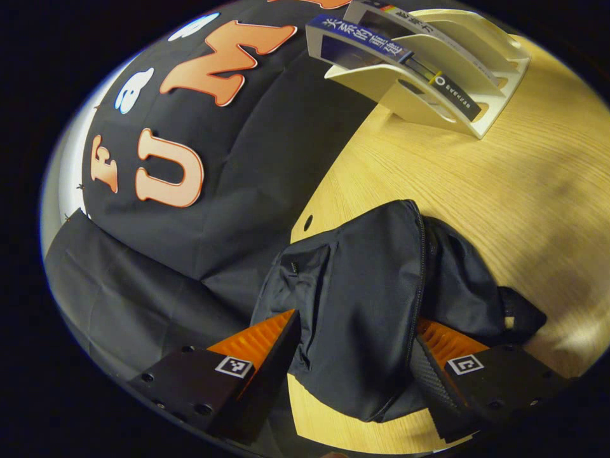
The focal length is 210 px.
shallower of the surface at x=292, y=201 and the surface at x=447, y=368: surface at x=447, y=368
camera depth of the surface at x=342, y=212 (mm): 410
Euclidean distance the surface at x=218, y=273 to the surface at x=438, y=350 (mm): 1038
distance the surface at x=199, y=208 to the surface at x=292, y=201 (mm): 375
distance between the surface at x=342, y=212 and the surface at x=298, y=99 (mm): 405
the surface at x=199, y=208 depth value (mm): 725
